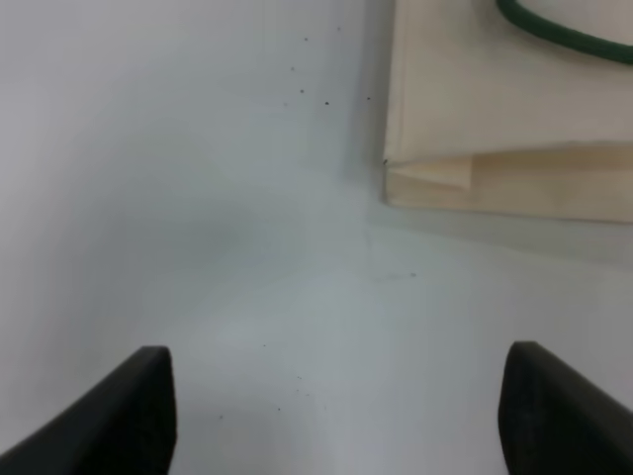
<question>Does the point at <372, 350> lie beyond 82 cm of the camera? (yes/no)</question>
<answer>no</answer>
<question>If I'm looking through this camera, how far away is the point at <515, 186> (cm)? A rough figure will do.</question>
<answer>41 cm</answer>
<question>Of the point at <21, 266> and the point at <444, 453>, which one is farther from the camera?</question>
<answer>the point at <21, 266></answer>
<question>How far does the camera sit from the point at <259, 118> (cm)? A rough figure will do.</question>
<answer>45 cm</answer>
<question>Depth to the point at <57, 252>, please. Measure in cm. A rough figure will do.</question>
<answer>39 cm</answer>
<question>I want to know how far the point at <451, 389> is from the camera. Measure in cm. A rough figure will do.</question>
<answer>35 cm</answer>
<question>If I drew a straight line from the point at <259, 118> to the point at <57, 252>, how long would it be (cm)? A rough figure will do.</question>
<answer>17 cm</answer>
